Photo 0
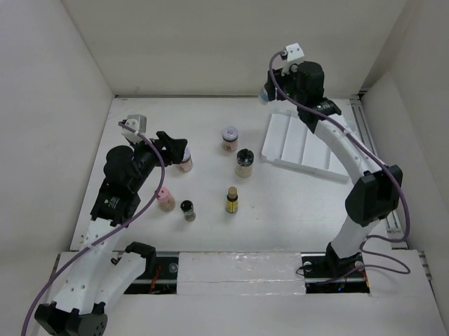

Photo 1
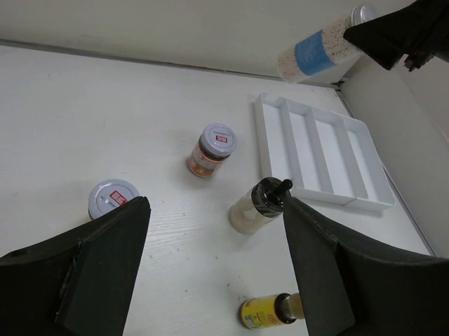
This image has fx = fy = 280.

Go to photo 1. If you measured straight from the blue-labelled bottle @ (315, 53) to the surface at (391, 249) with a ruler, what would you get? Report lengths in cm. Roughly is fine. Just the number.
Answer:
39
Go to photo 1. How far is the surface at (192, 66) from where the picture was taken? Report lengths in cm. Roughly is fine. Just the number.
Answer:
69
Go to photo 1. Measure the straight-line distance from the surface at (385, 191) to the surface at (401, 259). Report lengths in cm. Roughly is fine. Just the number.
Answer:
74
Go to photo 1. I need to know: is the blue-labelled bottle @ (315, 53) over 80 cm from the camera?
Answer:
no
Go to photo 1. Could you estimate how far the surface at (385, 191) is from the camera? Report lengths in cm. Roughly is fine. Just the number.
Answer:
70
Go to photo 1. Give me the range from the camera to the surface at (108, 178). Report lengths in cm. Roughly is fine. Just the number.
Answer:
44
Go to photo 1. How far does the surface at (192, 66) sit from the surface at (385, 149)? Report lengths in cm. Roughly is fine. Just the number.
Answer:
63
